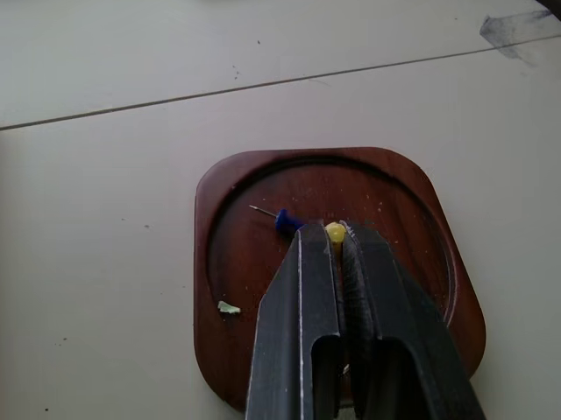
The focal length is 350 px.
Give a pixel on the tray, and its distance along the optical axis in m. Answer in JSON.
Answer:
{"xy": [219, 263], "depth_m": 0.156}

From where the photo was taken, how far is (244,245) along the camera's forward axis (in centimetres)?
16.2

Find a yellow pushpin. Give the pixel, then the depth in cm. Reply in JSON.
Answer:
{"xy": [336, 232], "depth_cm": 9.2}

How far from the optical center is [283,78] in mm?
226

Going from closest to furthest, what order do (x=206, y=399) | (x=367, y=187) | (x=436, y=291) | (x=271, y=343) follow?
(x=271, y=343) → (x=206, y=399) → (x=436, y=291) → (x=367, y=187)

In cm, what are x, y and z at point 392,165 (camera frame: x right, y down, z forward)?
(6.4, -2.4, 18.9)

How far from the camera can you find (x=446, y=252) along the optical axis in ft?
0.554

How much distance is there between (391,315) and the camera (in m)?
0.061

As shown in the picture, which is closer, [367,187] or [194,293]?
[194,293]

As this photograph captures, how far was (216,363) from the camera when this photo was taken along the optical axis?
5.27 inches

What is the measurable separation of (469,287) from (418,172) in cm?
6.5

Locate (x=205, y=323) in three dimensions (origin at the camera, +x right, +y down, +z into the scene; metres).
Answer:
(-0.029, 0.047, 0.142)

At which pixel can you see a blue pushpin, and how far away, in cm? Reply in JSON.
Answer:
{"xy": [282, 221], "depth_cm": 16.7}

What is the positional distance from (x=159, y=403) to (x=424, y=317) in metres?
0.114

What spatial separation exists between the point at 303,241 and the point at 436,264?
0.115 metres

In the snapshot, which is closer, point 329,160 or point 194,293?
point 194,293

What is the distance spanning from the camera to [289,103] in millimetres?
216

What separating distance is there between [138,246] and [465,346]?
151 millimetres

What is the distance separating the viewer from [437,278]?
0.535 feet

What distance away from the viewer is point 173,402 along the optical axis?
13.2 cm
